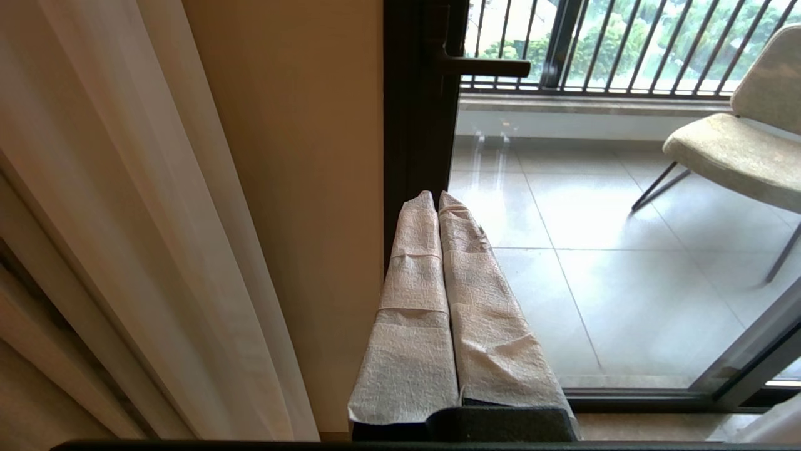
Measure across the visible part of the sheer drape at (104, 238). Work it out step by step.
True size ~ 25.8 cm
Endpoints: (24, 264), (242, 194)
Size in pixels = sqrt((242 - 24)**2 + (264 - 194)**2) = 229 px
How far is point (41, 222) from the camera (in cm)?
43.3
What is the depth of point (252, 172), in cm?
55.6
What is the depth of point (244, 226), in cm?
53.4
